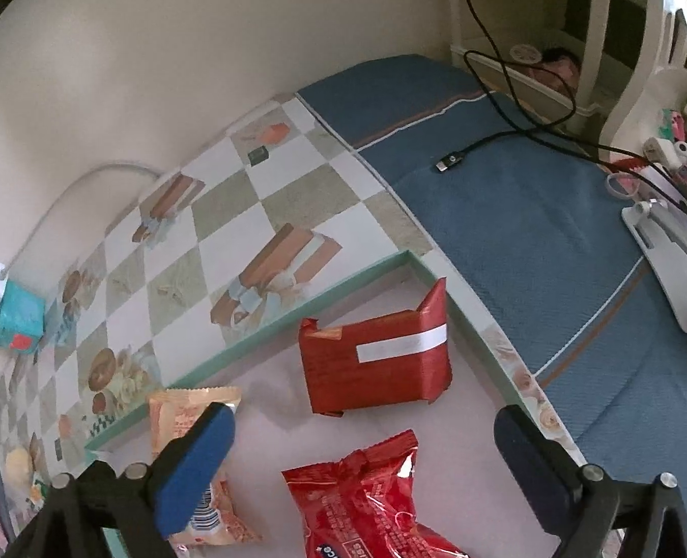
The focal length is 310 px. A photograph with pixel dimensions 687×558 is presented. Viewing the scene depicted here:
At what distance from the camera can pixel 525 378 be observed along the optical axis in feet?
0.463

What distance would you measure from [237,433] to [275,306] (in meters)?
0.084

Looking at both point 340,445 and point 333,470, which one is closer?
point 333,470

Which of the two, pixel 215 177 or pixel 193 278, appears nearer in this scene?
pixel 193 278

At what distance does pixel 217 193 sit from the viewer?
0.891 feet

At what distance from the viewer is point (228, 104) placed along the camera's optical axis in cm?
31.4

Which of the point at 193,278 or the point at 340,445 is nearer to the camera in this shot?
the point at 340,445

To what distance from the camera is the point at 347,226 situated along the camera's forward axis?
212 mm

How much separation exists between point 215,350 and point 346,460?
0.382 feet

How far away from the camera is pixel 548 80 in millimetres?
266

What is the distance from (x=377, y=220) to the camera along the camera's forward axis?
209 millimetres

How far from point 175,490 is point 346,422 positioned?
0.353 ft

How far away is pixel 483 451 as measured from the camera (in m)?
0.128

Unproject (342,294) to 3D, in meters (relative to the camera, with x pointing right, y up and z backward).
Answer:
(-0.001, -0.008, -0.166)

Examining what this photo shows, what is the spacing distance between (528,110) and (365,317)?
266mm

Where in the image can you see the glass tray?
(255, 334)

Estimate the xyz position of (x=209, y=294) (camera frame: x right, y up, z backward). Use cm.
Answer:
(-9.9, -0.9, -21.7)

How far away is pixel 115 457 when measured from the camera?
0.170 meters
